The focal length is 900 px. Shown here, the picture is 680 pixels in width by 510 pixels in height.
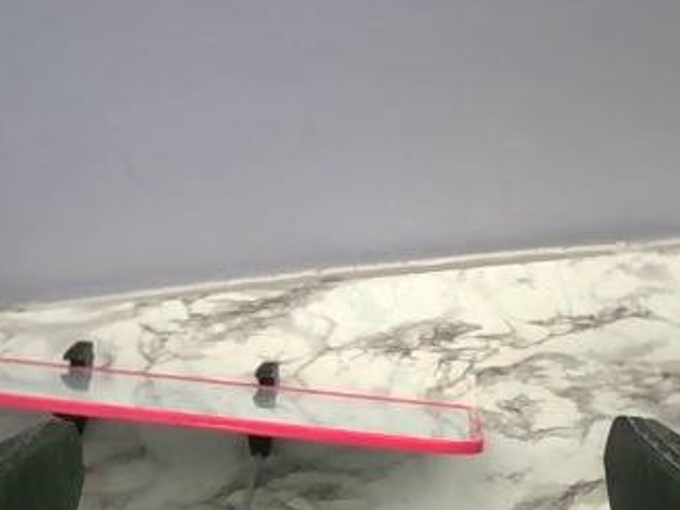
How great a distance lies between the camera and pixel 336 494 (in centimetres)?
64.2

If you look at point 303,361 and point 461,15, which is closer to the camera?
point 461,15

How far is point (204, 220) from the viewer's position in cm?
77.1

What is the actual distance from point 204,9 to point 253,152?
0.125 m

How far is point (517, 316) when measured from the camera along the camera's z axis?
750 mm

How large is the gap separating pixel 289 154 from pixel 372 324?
157 mm

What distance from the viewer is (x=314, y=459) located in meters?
0.666

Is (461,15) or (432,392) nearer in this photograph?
(461,15)

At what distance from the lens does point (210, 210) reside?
764mm

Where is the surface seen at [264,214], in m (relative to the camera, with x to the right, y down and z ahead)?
(-0.063, -0.033, 0.770)

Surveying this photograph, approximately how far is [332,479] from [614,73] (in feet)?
1.221

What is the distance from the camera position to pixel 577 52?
26.41 inches

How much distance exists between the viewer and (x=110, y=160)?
0.728 meters

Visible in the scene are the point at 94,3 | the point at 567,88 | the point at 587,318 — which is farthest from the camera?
the point at 587,318

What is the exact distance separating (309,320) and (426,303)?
10.1cm

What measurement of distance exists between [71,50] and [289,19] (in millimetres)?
157

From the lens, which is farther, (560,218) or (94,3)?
(560,218)

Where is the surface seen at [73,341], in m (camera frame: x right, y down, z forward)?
(-0.228, 0.075, 0.785)

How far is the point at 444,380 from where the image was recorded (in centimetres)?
70.8

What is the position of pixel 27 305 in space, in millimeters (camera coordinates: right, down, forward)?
(-280, 47, 824)

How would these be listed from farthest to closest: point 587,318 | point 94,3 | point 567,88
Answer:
point 587,318
point 567,88
point 94,3

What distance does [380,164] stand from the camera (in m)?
0.737

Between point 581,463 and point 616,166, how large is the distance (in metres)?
0.256
